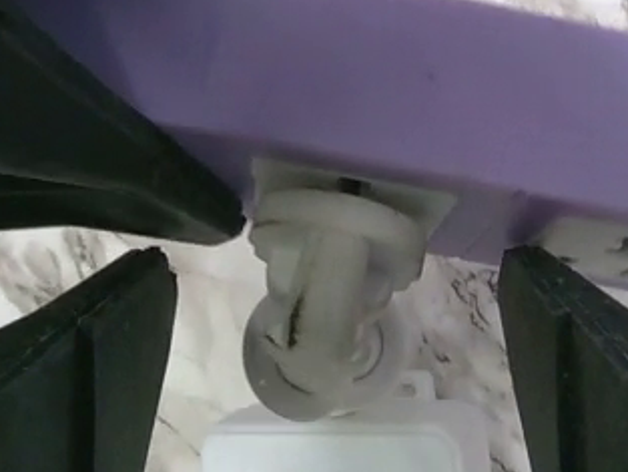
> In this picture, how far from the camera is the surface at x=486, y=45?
0.119 m
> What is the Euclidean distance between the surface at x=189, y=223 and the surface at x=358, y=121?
0.038 m
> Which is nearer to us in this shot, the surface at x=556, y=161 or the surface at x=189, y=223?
the surface at x=556, y=161
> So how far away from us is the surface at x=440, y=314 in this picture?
0.249 m
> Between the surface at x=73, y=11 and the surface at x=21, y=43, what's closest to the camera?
the surface at x=21, y=43
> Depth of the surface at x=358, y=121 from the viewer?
0.116 m
